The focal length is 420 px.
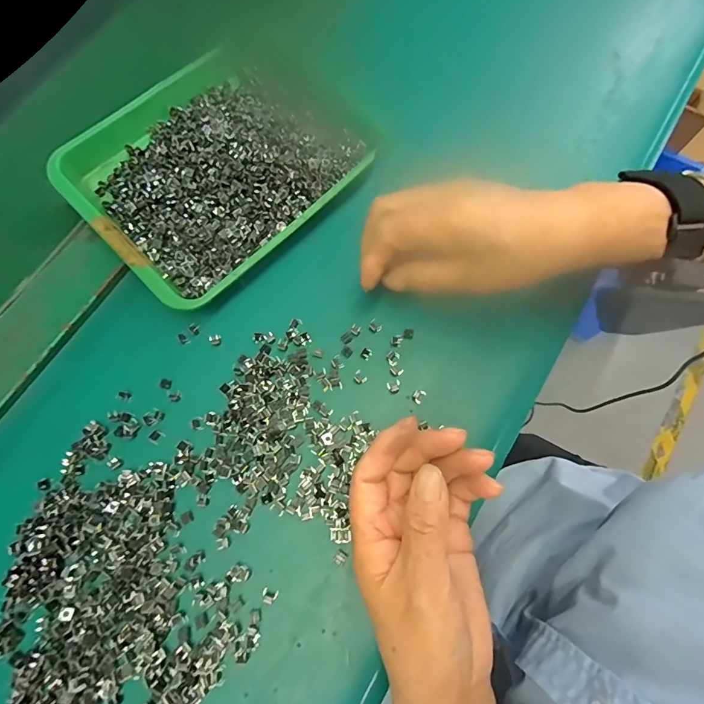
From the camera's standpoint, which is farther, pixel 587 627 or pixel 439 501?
pixel 587 627

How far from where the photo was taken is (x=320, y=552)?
0.25m

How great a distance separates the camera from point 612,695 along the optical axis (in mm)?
192

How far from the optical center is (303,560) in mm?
254

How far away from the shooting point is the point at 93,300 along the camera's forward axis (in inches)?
12.44

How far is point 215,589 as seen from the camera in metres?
0.25

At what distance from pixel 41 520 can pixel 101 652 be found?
0.279ft

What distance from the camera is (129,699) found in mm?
236

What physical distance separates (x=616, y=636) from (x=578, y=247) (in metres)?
0.20

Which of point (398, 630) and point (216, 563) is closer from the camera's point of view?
point (398, 630)

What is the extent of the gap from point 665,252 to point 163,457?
0.33 m

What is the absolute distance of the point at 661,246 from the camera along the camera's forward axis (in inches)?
9.20

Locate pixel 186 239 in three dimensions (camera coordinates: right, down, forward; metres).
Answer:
(-0.122, -0.083, 0.313)

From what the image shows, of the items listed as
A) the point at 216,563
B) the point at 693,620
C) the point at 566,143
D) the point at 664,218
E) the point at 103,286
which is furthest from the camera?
the point at 566,143

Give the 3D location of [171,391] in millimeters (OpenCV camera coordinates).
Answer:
(-123, 27, 290)

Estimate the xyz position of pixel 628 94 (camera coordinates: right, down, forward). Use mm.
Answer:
(234, -218, 354)

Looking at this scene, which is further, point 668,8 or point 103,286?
point 668,8

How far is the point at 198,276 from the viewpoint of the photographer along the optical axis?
0.31 metres

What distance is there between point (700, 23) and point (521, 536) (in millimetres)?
492

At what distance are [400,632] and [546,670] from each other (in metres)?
0.10

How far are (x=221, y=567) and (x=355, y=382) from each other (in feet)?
0.46

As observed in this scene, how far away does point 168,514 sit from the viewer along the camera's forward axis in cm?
26.5

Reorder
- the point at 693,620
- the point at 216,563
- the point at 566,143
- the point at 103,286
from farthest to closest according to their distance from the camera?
the point at 566,143, the point at 103,286, the point at 216,563, the point at 693,620
